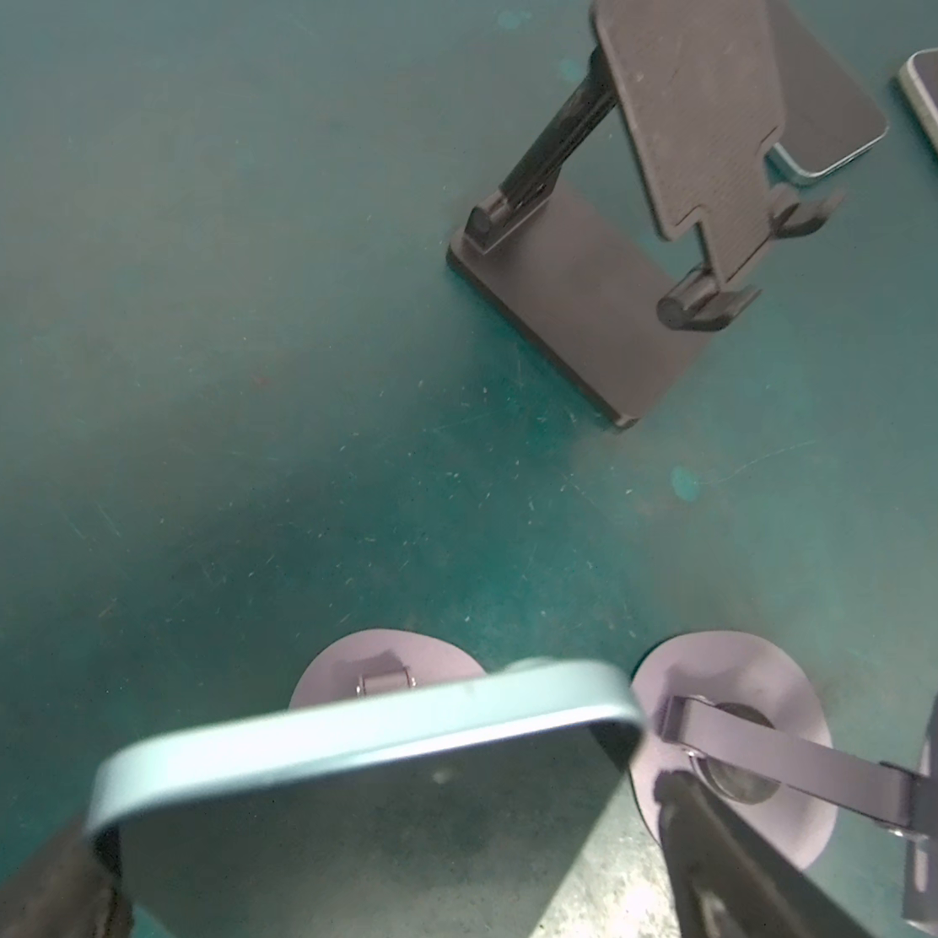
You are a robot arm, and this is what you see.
The left/right displacement of the phone stand seen at (371,671) relative to the tool tip is nine millimetres to the left.
The approach-axis offset between the TCP and the folded purple stand seen at (732,762) is seventy-two millimetres.
The sideways correction needed to align the end effector with the black stand seen at (610,289) is one hundred millimetres to the right.
The side offset from the fingertips to the folded purple stand seen at (732,762) works out to one hundred sixteen millimetres to the right.
